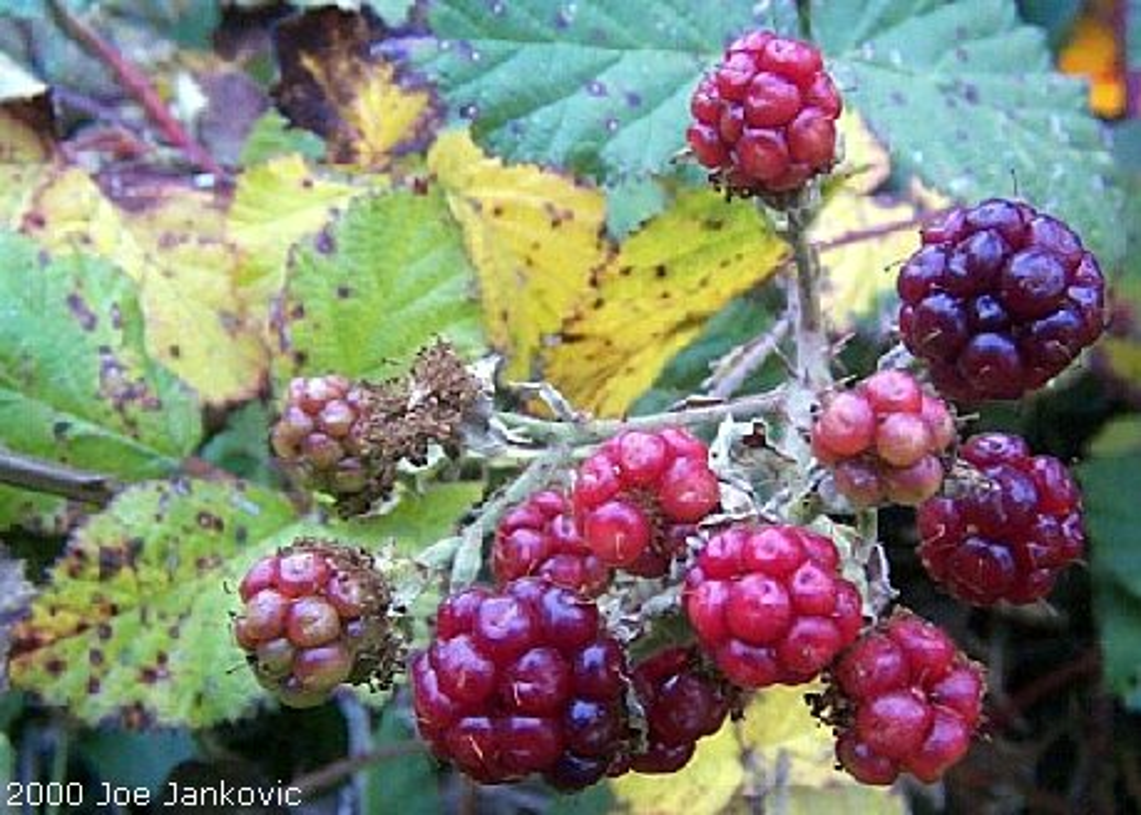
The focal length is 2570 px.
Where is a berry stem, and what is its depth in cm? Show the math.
Pixel: (642, 421)
Opposite edges: (508, 426), (781, 403)
Size in the image = √((781 - 508)² + (426 - 403)²) = 274 px
Physical size ≈ 2.4 cm
Distance = focal length · physical size / size in the image = 2570 · 2.4 / 274 = 22.5 cm
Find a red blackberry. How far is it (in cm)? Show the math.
Pixel: (523, 687)
Opposite edges: (433, 642), (622, 739)
Size in the image = √((622 - 433)² + (739 - 642)²) = 212 px
Physical size ≈ 1.7 cm
Distance = focal length · physical size / size in the image = 2570 · 1.7 / 212 = 20.6 cm
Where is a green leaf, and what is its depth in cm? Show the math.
Pixel: (152, 607)
Opposite edges: (65, 704), (257, 488)
Size in the image = √((257 - 65)² + (704 - 488)²) = 289 px
Physical size ≈ 2.8 cm
Distance = focal length · physical size / size in the image = 2570 · 2.8 / 289 = 24.9 cm
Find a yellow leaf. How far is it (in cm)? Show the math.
Pixel: (520, 242)
Opposite edges: (466, 132), (555, 329)
Size in the image = √((555 - 466)² + (329 - 132)²) = 216 px
Physical size ≈ 2.4 cm
Distance = focal length · physical size / size in the image = 2570 · 2.4 / 216 = 28.6 cm
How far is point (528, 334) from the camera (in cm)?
27.8
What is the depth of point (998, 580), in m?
0.223
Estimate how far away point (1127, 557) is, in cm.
32.7
